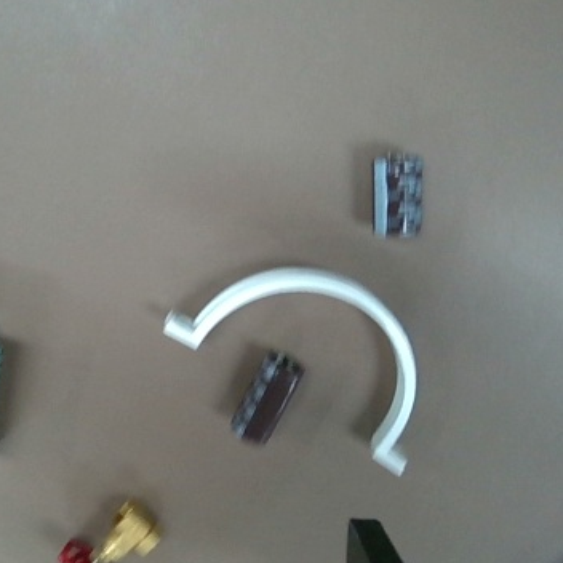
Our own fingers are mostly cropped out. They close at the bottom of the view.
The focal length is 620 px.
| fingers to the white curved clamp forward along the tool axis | 25 cm |
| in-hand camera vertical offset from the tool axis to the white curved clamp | up by 3 cm |
